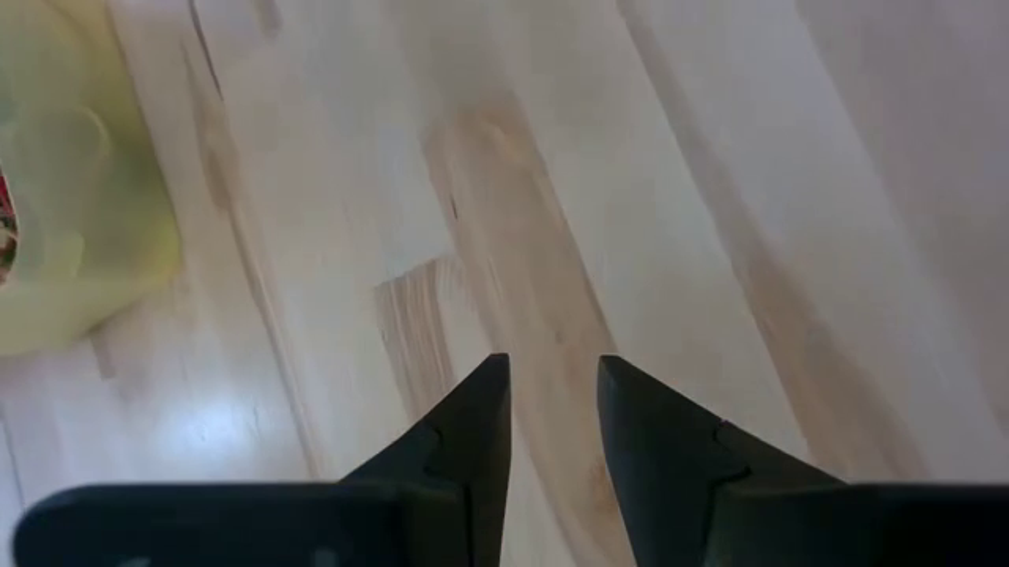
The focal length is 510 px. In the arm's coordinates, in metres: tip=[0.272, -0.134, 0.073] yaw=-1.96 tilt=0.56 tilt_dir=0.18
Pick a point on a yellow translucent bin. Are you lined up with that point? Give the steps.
Yellow translucent bin: at (96, 257)
Going straight down, the gripper lands at: (604, 364)
Gap right in the picture ≈ -0.200 m
Gap up in the picture ≈ 0.043 m
Picture right, in the arm's axes = (cos(yaw), sin(yaw)) = (cos(-1.96), sin(-1.96)) = (-0.379, -0.925)
Picture up, in the arm's axes = (-sin(yaw), cos(yaw)) = (0.925, -0.379)
Move = gap right × picture right + gap up × picture up = -0.200 × (-0.379, -0.925) + 0.043 × (0.925, -0.379) = (0.116, 0.169) m
New position = tip + move = (0.272, -0.134) + (0.116, 0.169) = (0.388, 0.035) m
Length of the move = √(0.116² + 0.169²) = 0.205 m
Lined up (within 0.02 m)? 0.205 ≥ 0.02, so no
